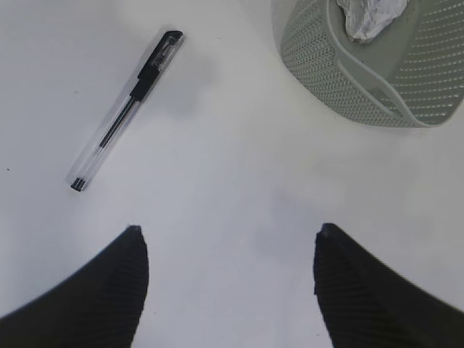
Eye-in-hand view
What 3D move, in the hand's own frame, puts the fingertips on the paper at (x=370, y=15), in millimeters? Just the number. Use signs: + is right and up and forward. +140, +57, +267
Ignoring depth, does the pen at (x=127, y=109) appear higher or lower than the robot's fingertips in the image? higher
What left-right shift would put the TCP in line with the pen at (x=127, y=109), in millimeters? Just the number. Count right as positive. -78
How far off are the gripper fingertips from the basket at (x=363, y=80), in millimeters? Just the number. 191
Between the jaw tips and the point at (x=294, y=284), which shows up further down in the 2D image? the point at (x=294, y=284)
